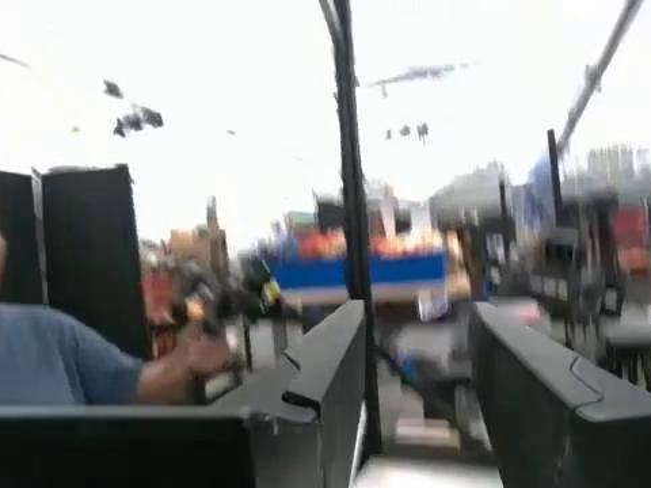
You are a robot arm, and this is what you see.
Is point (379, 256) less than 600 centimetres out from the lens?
Yes
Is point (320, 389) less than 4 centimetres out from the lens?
No
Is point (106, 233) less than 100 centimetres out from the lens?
No
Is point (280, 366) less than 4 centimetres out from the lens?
No
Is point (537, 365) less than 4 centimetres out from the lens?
No
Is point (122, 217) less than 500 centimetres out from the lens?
Yes
